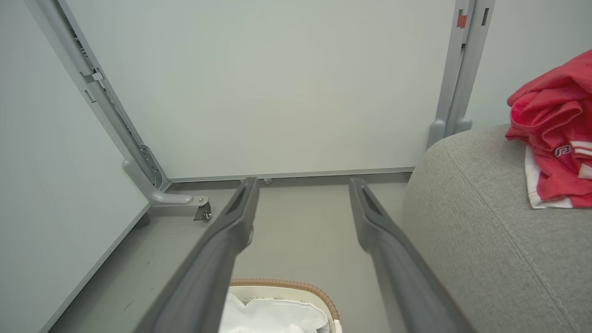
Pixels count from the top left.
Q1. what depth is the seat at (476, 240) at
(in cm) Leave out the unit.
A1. 24.0

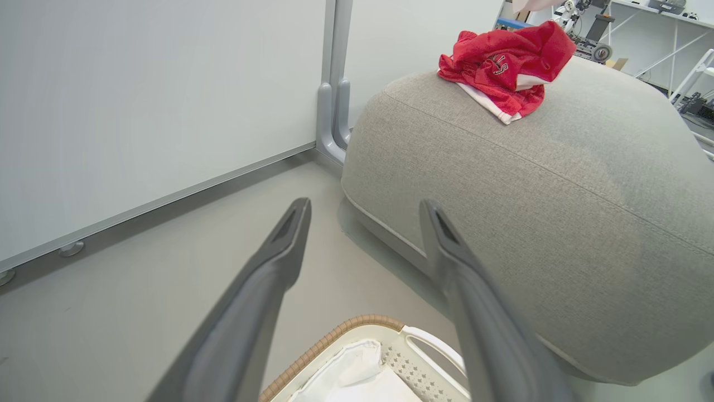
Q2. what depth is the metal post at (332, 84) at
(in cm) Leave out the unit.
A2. 65.5

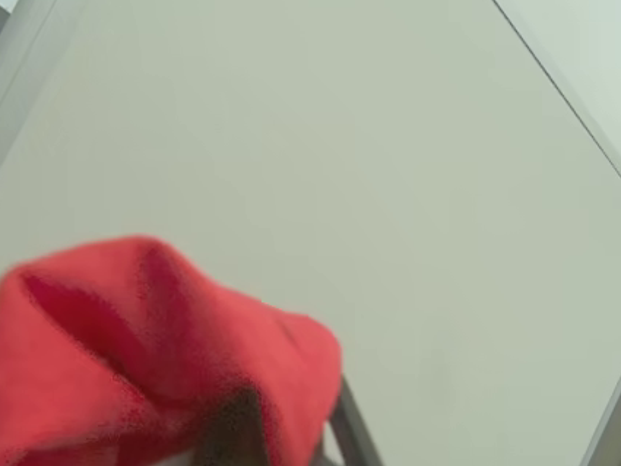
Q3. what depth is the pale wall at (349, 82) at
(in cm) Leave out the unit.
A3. 57.6

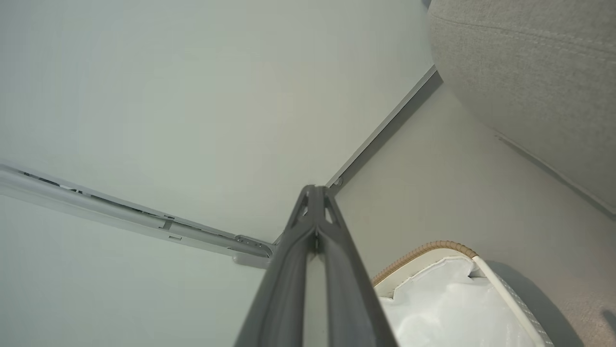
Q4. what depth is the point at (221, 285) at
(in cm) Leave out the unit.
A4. 68.3

